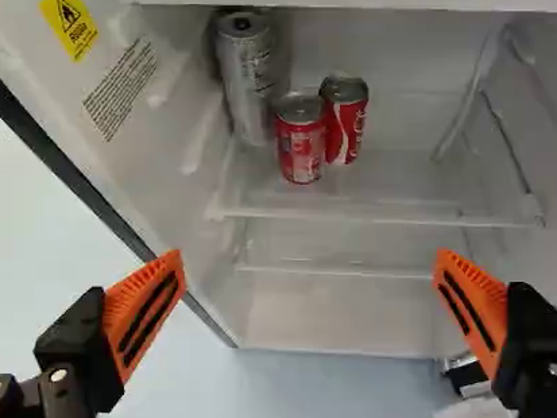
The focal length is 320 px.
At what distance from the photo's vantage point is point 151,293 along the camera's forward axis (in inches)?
6.15

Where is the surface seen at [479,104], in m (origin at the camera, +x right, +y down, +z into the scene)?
(0.324, -0.168, 0.480)

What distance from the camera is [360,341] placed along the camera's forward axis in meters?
0.643

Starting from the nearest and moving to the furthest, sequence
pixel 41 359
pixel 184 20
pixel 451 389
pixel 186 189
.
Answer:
pixel 41 359
pixel 184 20
pixel 186 189
pixel 451 389

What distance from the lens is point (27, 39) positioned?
155 millimetres

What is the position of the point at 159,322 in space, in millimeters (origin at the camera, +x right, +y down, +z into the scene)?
(-58, 56, 169)

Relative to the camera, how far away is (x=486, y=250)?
0.463 metres

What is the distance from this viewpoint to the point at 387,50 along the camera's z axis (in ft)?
1.526

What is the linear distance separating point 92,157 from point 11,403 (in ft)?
0.447

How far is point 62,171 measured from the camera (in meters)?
0.216

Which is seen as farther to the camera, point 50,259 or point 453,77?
point 50,259

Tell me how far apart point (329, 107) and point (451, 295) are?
0.255 meters

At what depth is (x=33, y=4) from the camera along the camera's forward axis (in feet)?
0.505

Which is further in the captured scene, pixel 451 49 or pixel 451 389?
pixel 451 389

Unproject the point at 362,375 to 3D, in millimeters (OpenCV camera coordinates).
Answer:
(165, 325, 639)

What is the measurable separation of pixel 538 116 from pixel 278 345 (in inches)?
22.60

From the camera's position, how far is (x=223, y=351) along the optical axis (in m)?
0.681

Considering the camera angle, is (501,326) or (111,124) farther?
(111,124)

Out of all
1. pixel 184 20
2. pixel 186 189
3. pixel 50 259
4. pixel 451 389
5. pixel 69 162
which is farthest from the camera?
pixel 50 259

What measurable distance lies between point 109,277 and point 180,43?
2.145ft

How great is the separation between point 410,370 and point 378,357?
0.214 feet

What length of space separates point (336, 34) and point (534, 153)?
313mm

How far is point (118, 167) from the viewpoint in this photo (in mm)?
229
